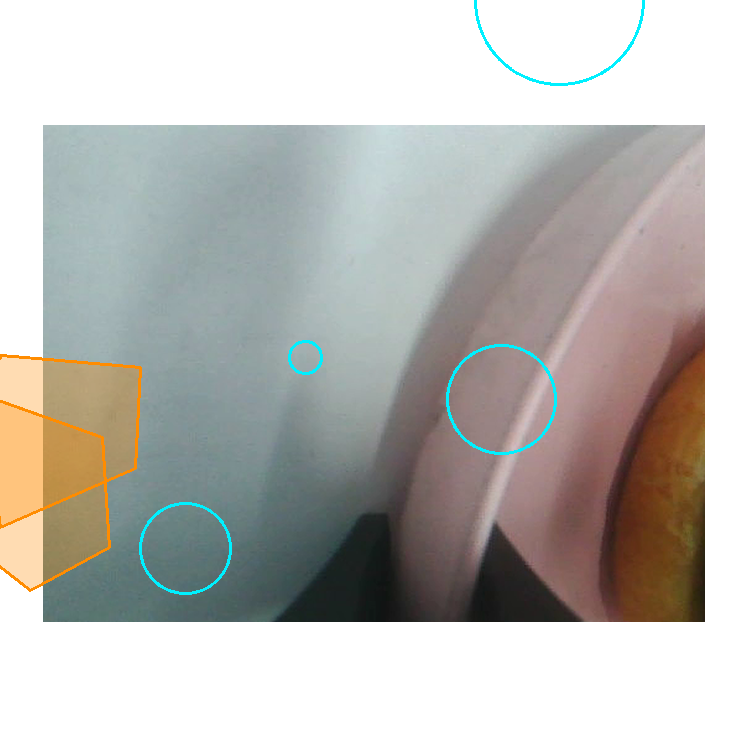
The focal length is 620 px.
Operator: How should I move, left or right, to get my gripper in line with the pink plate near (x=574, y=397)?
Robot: Right
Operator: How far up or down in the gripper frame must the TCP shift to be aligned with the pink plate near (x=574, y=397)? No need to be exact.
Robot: Up: 24 mm
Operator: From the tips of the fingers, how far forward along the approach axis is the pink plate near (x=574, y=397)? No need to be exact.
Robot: 26 mm
